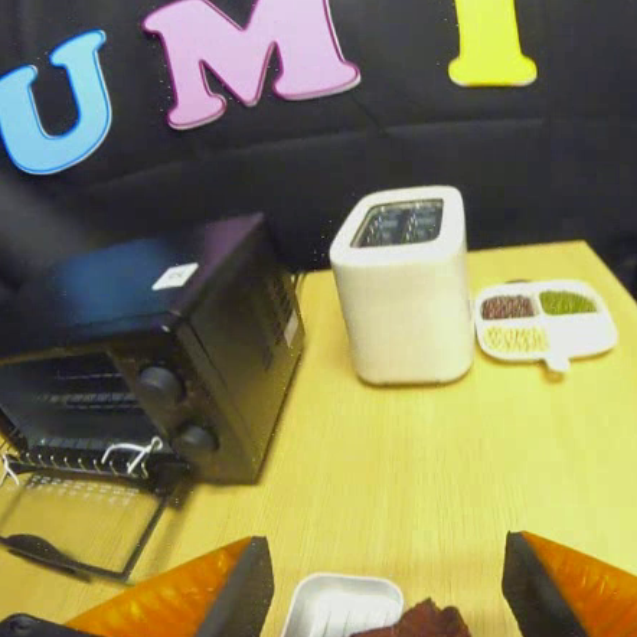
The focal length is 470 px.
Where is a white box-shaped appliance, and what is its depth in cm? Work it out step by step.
Location: (401, 242)
Edges: (338, 292), (468, 281)
Apparent span = √((468 - 338)² + (292 - 281)²) = 130 px
Actual span ≈ 11.7 cm
Distance = focal length × actual span / apparent span = 470 × 11.7 / 130 = 42.3 cm
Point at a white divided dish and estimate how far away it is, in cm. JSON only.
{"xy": [574, 336], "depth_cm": 45.8}
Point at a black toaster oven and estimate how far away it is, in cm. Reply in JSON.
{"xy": [126, 372], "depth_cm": 31.0}
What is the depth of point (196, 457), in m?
0.368
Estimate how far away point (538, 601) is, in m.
0.103
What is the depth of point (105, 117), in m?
0.677
